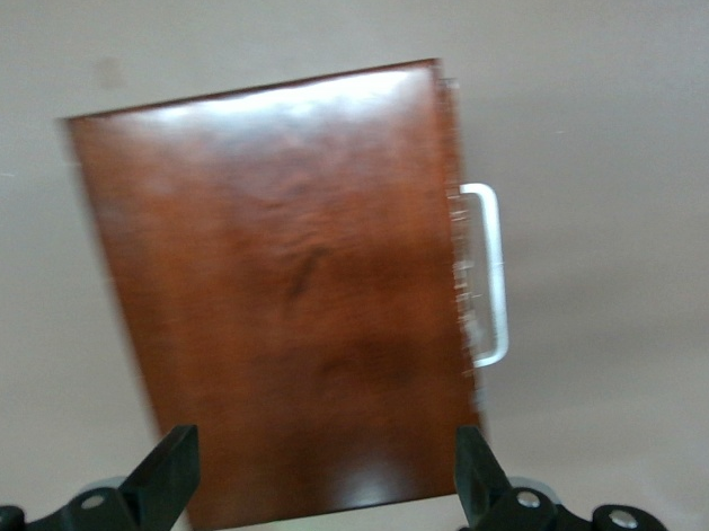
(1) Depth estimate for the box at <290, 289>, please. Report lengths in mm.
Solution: 321
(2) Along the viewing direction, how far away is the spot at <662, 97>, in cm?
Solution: 49.7
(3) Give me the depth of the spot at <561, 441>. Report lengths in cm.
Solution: 59.7
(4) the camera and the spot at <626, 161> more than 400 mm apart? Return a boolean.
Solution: true
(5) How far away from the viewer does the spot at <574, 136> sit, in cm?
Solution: 50.6
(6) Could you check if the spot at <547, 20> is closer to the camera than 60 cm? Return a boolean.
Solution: true
